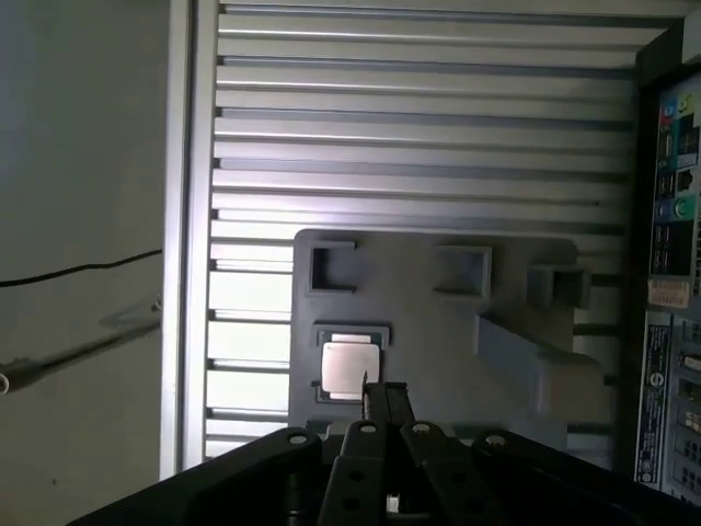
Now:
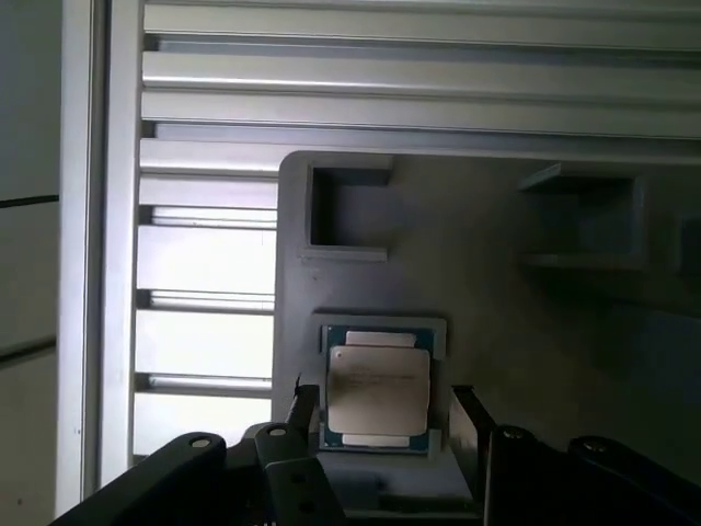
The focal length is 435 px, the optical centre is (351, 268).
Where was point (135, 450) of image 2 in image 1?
[207, 404]
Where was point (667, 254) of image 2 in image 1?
[520, 289]
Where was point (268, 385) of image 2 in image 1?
[287, 366]
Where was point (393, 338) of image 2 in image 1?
[359, 337]
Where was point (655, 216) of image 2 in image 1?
[513, 267]
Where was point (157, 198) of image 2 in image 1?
[220, 255]
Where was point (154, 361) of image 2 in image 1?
[218, 351]
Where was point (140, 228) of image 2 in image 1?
[211, 273]
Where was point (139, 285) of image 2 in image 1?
[210, 306]
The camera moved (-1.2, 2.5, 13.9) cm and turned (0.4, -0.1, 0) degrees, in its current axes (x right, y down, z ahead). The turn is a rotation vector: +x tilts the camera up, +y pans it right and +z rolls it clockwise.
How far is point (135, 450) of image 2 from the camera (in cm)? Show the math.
Match in image 1: (207, 404)
Lens distortion: small
Without the rotation = (207, 404) rotated by (-0.4, 0.1, 0) degrees = (208, 407)
Shift in x = 208 − 135 = 73 px
Pixels from centre = 208 − 351 = -143 px
Depth = (focal length × move right − pixels from centre × move ahead) ÷ shift = (435 × (-1.2) − (-143) × 13.9) ÷ 73 = (-522 − (-1987.7)) ÷ 73 = 1465.7 ÷ 73 = 20.1 cm
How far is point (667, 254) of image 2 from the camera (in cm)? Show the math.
Match in image 1: (520, 289)
Lens distortion: small
Without the rotation = (520, 289) rotated by (-0.4, 0.1, 0) degrees = (521, 292)
Shift in x = 521 − 667 = -146 px
Pixels from centre = 521 − 351 = 170 px
Depth = (focal length × move right − pixels from centre × move ahead) ÷ shift = (435 × (-1.2) − 170 × 13.9) ÷ (-146) = (-522 − 2363) ÷ (-146) = -2885 ÷ (-146) = 19.8 cm
